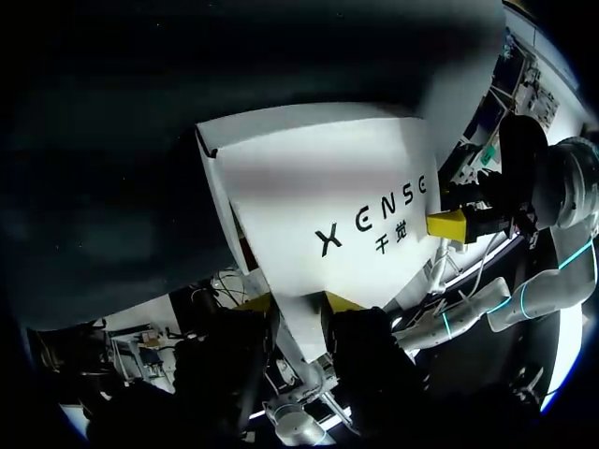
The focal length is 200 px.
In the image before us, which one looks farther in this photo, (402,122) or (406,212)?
(406,212)

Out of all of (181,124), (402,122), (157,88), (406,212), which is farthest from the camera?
(406,212)

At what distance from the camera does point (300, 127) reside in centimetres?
8.0

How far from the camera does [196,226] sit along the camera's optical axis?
158 millimetres

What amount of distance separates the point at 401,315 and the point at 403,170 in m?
6.276

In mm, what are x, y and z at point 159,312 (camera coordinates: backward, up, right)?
(-1956, -1268, -1921)

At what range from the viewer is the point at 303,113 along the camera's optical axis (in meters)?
0.091

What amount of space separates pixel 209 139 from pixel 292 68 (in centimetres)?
7.7

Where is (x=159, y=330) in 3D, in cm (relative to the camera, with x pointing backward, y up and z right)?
(-223.8, -182.4, -232.1)

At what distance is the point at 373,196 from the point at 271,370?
105.5 centimetres

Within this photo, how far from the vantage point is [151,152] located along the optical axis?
0.088m

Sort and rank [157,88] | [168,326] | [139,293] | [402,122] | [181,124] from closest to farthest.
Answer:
[157,88]
[181,124]
[402,122]
[139,293]
[168,326]

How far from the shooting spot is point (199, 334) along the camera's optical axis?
1.087m

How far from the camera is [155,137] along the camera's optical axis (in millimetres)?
84

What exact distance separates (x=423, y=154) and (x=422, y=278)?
607.4 centimetres

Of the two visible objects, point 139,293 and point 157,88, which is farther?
point 139,293

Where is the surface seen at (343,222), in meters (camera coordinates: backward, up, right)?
(-0.103, -0.001, 0.022)

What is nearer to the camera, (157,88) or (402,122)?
(157,88)

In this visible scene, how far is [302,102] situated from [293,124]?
0.061 metres

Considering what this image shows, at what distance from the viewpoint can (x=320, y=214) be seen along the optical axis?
94mm

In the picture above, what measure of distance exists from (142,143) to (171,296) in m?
1.508

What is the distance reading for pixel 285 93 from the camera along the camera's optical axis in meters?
0.111

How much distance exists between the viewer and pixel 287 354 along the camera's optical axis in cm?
82.4
